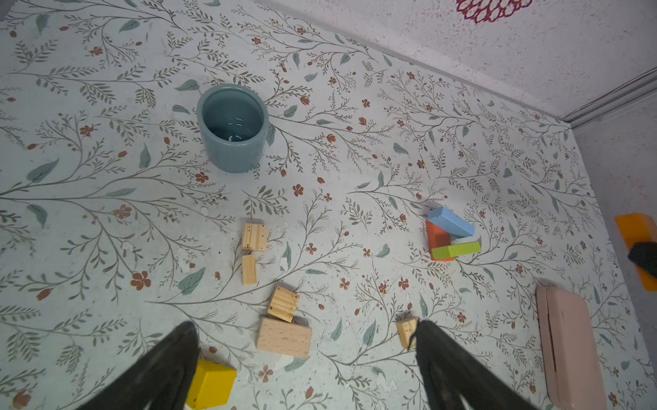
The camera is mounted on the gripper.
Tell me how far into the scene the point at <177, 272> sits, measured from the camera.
259 mm.
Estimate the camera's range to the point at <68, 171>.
258 mm.
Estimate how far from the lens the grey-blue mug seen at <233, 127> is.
313 mm.
